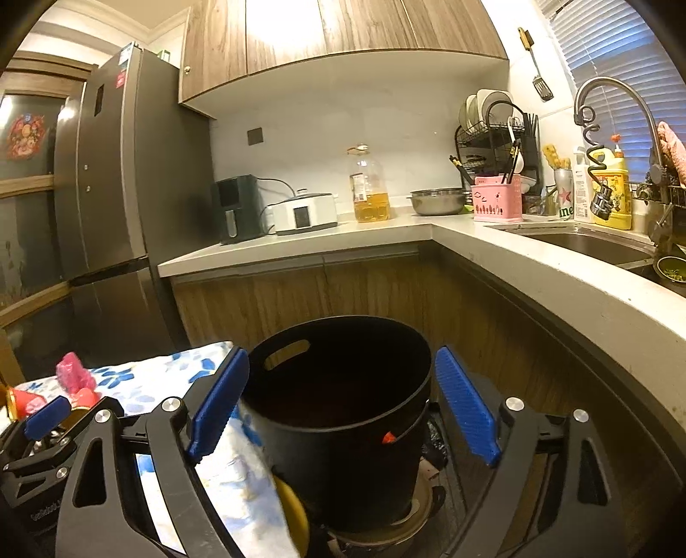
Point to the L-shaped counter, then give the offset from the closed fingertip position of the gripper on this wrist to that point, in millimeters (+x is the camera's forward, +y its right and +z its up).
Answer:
[536, 266], offset (108, 217, 54)

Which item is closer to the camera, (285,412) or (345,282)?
(285,412)

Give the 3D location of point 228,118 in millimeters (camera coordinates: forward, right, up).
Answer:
(1186, -632, 917)

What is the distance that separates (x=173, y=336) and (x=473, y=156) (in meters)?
1.547

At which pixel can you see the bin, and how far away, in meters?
(343,386), 0.401 meters

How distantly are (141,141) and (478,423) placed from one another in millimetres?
1172

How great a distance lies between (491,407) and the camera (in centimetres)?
6.9

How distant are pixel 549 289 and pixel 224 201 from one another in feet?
3.932

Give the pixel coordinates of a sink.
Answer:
(591, 244)

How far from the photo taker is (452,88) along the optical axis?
1051 mm

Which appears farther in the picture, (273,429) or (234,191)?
(234,191)

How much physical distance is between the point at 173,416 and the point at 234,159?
4.852 feet

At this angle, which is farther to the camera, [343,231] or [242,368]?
[343,231]

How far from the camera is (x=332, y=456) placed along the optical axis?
0.624ft

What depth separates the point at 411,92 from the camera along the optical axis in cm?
109.1

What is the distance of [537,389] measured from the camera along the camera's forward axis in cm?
26.5

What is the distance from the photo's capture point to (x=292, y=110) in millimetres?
1166

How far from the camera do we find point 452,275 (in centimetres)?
65.9

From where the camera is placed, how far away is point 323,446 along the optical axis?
0.606ft

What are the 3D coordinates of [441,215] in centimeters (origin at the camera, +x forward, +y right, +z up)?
(102.9, 42.0, 27.6)
